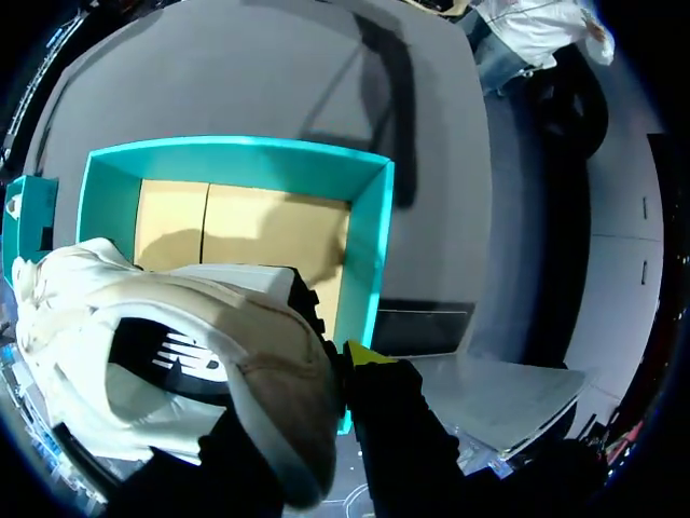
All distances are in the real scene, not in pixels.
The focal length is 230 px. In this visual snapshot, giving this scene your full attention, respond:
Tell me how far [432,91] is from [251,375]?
0.505 meters

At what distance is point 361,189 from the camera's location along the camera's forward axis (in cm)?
26.5

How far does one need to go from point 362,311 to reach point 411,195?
0.716 feet

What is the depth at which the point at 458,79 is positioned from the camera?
34.0 centimetres

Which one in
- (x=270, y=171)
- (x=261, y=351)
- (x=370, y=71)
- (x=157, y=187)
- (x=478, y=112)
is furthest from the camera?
(x=478, y=112)

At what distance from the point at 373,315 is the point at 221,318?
15.0cm

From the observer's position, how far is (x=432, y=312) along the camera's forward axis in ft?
1.211

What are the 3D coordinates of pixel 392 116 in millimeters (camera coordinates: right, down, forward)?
(94, -242, 327)

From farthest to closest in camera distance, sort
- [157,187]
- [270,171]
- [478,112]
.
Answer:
[478,112]
[157,187]
[270,171]

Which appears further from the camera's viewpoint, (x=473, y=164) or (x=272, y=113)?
(x=473, y=164)

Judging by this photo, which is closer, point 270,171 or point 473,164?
point 270,171

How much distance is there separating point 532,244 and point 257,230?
2.003 m

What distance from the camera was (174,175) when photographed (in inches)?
9.76

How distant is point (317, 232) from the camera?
320 mm

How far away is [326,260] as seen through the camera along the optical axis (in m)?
0.326

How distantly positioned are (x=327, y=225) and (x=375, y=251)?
0.444 feet

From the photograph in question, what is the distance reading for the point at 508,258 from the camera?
52.22 inches

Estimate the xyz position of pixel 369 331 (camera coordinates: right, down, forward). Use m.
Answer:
(0.029, 0.068, 0.202)

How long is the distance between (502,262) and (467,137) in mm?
1365

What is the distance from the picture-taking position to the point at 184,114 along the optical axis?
10.60 inches

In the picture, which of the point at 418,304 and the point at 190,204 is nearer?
the point at 190,204

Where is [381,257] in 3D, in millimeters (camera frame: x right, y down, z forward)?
(38, -1, 197)

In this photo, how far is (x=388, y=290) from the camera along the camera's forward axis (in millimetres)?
352
